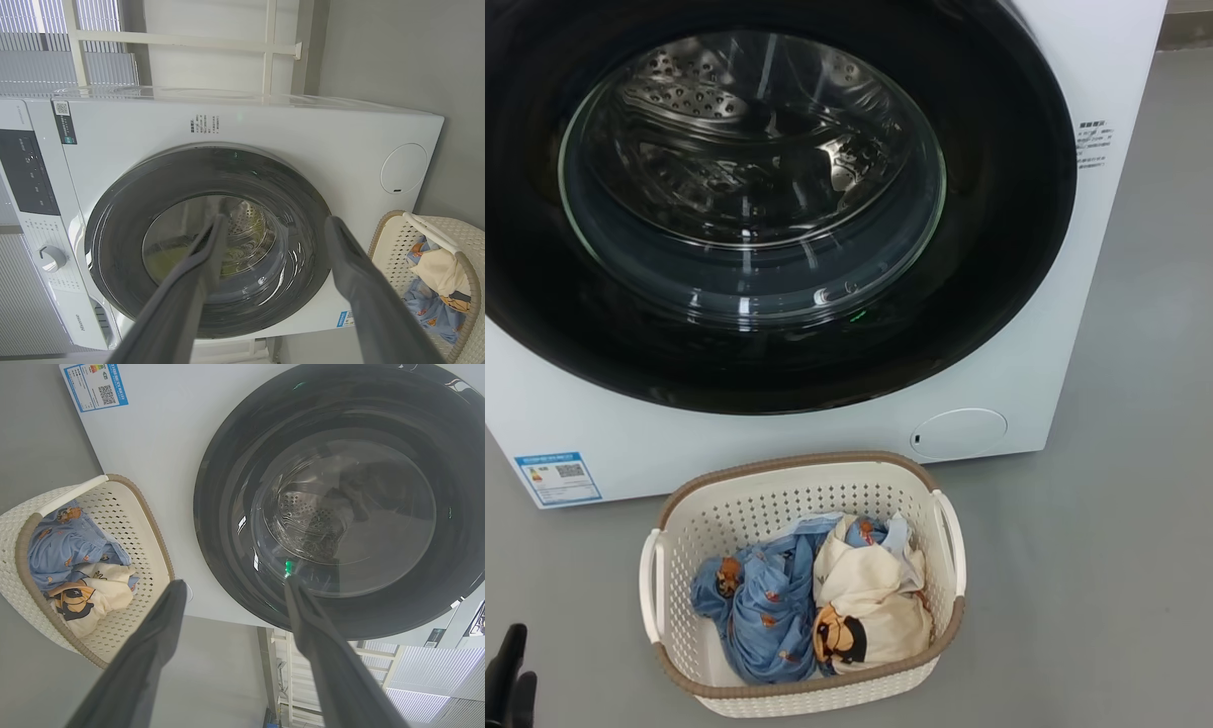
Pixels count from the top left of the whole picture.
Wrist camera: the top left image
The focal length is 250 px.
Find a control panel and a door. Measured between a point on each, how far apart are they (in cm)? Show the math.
Control panel: at (24, 172), depth ≈ 38.3 cm
Door: at (117, 212), depth ≈ 39.0 cm
Gap in the image plane ≈ 16.4 cm
Depth gap = 39.0 − 38.3 = 0.7 cm
Total distance = √(gap in the image plane² + depth gap²) = √(16.4² + 0.7²) = 16.4 cm
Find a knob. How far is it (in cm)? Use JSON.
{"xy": [52, 258], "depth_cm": 45.2}
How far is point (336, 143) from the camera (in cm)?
45.1
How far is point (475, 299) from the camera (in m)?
0.301
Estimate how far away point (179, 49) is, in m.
1.096
